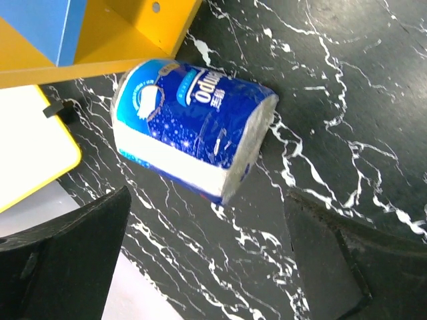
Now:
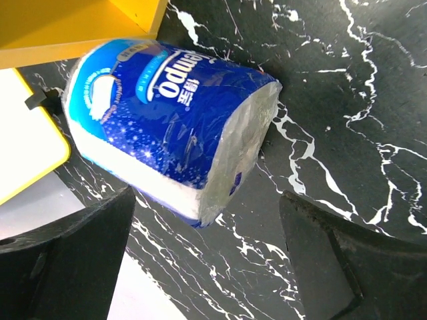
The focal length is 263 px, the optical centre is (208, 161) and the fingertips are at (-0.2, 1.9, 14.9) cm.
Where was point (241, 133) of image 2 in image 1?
[256, 129]
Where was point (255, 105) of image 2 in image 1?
[263, 110]
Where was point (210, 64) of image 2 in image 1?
[229, 80]
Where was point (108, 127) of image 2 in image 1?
[153, 124]
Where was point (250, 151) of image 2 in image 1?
[255, 148]
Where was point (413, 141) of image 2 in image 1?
[373, 139]
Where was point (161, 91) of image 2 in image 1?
[197, 98]
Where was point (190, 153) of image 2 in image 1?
[220, 142]
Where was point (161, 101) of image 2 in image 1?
[197, 105]
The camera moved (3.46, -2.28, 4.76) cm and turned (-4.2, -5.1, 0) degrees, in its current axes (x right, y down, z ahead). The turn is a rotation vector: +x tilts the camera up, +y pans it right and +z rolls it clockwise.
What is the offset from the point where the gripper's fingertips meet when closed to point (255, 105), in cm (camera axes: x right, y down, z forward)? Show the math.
Same point in image 1: (263, 110)
Lens distortion: small
Without the rotation = (263, 110) rotated by (4.2, 5.1, 0) degrees = (289, 88)
Shift in x = 289 − 255 = 34 px
Pixels from centre = 289 − 208 = 81 px
Depth = (focal length × move right − pixels from centre × move ahead) / shift = (263 × 3.46 − 81 × 4.76) / 34 = (909.98 − 385.56) / 34 = 524.42 / 34 = 15.4 cm
Right of the camera = (x − centre x) × depth / focal length = (255 − 208) × 15.4 / 263 = 2.8 cm
Down from the camera = (y − centre y) × depth / focal length = (105 − 161) × 15.4 / 263 = -3.3 cm
From the fingertips = (right, down, depth) − fingertips = (2.8, -3.3, 15.4) − (-0.2, 1.9, 14.9) = (3.0, -5.2, 0.5) cm
Would the fingertips close on that exact spot? no
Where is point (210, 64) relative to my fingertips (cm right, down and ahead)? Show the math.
Same point in image 1: (229, 80)
Lens distortion: small
Without the rotation = (229, 80) rotated by (4.2, 5.1, 0) degrees = (254, 57)
Shift in x = 254 − 210 = 44 px
Pixels from centre = 254 − 208 = 46 px
Depth = (focal length × move right − pixels from centre × move ahead) / shift = (263 × 3.46 − 46 × 4.76) / 44 = (909.98 − 218.96) / 44 = 691.02 / 44 = 15.7 cm
Right of the camera = (x − centre x) × depth / focal length = (210 − 208) × 15.7 / 263 = 0.1 cm
Down from the camera = (y − centre y) × depth / focal length = (64 − 161) × 15.7 / 263 = -5.8 cm
From the fingertips = (right, down, depth) − fingertips = (0.1, -5.8, 15.7) − (-0.2, 1.9, 14.9) = (0.3, -7.7, 0.8) cm
Would the fingertips close on that exact spot? no
